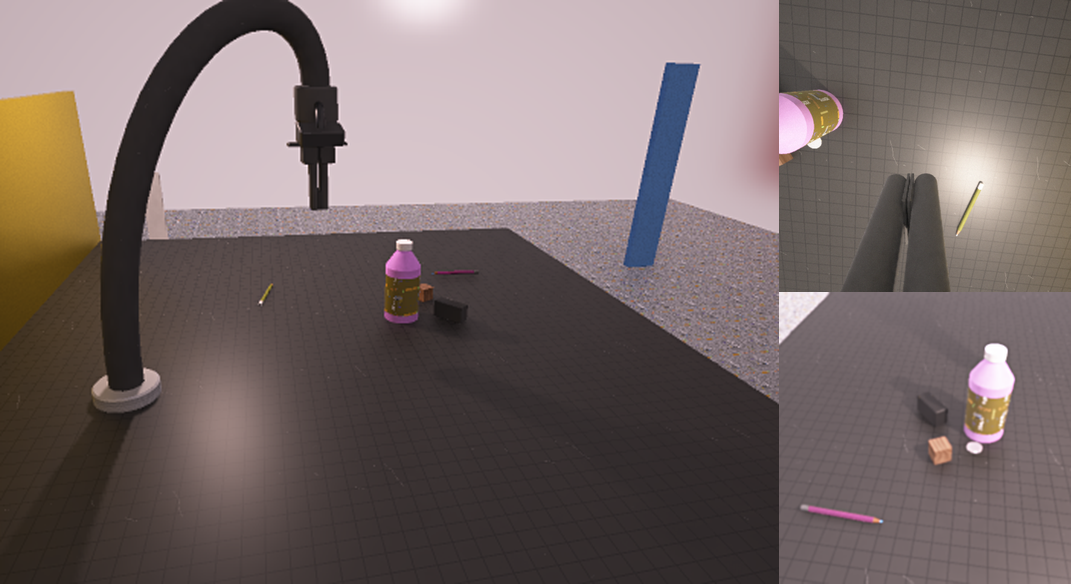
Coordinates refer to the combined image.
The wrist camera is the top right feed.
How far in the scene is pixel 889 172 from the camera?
0.37 metres

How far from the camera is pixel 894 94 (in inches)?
13.03

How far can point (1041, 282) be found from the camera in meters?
0.43

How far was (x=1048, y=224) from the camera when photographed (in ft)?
1.30

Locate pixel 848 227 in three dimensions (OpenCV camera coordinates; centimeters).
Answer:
(-14.2, 15.2, 40.2)

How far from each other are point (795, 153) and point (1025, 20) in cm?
40.5

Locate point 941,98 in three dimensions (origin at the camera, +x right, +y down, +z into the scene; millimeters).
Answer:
(26, -73, 332)

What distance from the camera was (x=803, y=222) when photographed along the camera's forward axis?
40.0 centimetres

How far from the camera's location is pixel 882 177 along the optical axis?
1.219 feet

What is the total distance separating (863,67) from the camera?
32.0 cm

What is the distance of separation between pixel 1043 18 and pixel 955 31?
0.401 feet

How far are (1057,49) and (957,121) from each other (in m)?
0.17

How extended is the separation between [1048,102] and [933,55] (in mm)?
190

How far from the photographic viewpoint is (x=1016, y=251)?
0.41 metres

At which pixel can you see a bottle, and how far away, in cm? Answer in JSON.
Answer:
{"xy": [786, 121], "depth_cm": 22.1}

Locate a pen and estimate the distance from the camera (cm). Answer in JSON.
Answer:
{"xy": [970, 207], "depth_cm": 37.9}

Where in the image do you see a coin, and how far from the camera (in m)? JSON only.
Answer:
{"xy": [815, 144], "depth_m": 0.353}
